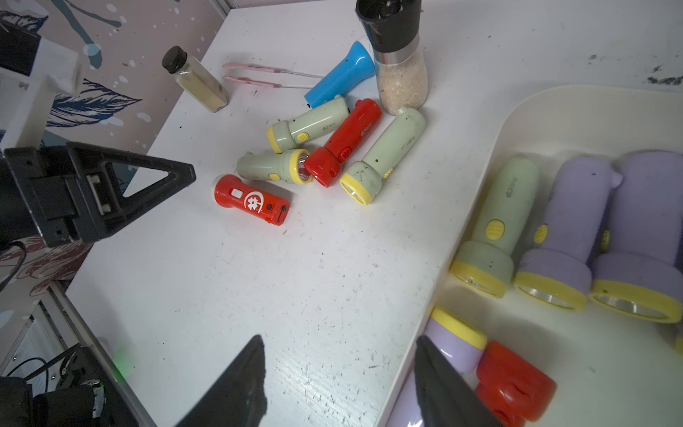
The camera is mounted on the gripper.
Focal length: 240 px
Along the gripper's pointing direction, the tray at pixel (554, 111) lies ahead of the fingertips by seventeen centimetres.
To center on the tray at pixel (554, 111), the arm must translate right.
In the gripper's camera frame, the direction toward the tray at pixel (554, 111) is up.
